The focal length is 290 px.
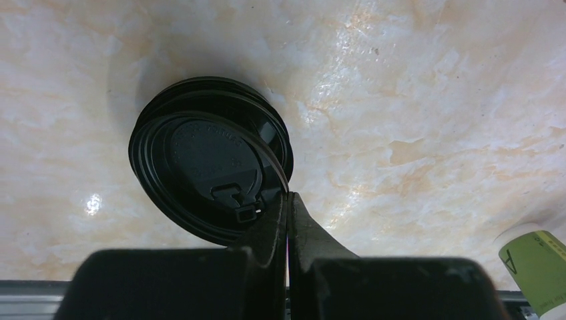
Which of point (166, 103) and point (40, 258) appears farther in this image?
point (40, 258)

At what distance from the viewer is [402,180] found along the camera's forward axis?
0.27 m

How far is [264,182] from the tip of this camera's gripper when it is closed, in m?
0.02

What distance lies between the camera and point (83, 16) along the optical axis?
0.14 meters

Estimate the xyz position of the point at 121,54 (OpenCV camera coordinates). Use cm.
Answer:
(-9.1, -5.8, 15.5)

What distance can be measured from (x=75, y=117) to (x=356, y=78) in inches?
7.03

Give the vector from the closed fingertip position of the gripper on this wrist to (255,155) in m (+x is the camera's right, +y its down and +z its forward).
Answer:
(-0.017, -0.022, 0.004)

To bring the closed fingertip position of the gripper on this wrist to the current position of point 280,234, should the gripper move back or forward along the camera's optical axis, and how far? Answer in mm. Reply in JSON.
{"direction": "back", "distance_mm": 59}

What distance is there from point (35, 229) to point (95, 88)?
0.504 feet

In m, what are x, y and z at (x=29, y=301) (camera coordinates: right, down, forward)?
(-0.272, 0.149, 0.302)

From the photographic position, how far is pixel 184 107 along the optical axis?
149mm

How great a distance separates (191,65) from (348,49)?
9.4 cm

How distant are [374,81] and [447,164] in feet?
0.42

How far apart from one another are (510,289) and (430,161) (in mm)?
493

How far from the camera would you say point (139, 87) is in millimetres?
170

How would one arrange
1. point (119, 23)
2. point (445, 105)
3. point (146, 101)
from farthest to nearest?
1. point (445, 105)
2. point (146, 101)
3. point (119, 23)

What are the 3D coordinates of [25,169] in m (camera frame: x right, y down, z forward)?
(-0.178, 0.006, 0.194)

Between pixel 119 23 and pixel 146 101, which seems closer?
pixel 119 23

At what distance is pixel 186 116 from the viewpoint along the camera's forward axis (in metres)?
0.14

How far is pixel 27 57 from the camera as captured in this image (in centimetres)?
14.9

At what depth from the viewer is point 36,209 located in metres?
0.22

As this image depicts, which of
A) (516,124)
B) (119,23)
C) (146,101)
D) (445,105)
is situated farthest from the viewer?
(516,124)

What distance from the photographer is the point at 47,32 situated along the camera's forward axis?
14.3cm

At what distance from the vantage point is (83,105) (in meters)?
0.17

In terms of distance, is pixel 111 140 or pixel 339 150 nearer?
pixel 111 140

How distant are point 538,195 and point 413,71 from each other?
0.881ft

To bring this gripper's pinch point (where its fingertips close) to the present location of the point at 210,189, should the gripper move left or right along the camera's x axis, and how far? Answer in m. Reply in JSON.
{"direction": "left", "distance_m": 0.046}
